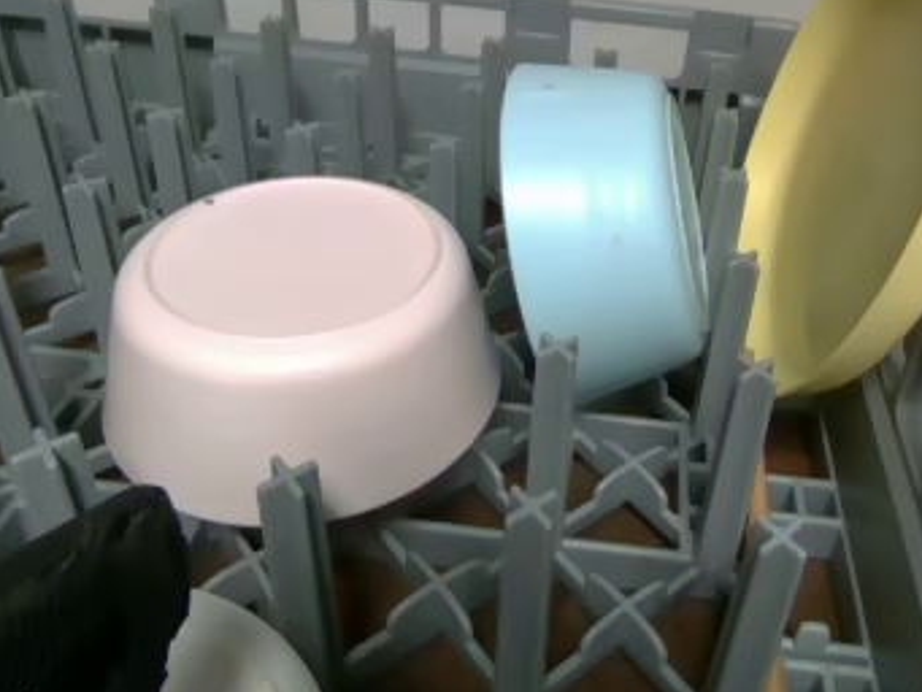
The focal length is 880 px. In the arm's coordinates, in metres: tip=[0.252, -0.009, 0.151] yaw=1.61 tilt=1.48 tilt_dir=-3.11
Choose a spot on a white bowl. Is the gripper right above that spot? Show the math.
White bowl: pixel (301, 352)
Going straight down, the gripper lands: below the picture
Offset right in the picture ≈ -0.064 m
Offset up in the picture ≈ 0.108 m
Picture right, in the arm's axes = (cos(yaw), sin(yaw)) = (cos(1.61), sin(1.61)) = (-0.039, 0.999)
Picture up, in the arm's axes = (-sin(yaw), cos(yaw)) = (-0.999, -0.039)
Move = offset right · picture right + offset up · picture up = -0.064 · (-0.039, 0.999) + 0.108 · (-0.999, -0.039) = (-0.105, -0.068) m
Target = tip + move = (0.252, -0.009) + (-0.105, -0.068) = (0.147, -0.077) m
Length of the move = √((-0.105)² + (-0.068)²) = 0.125 m
Lined up (within 0.02 m)? 0.125 ≥ 0.02, so no
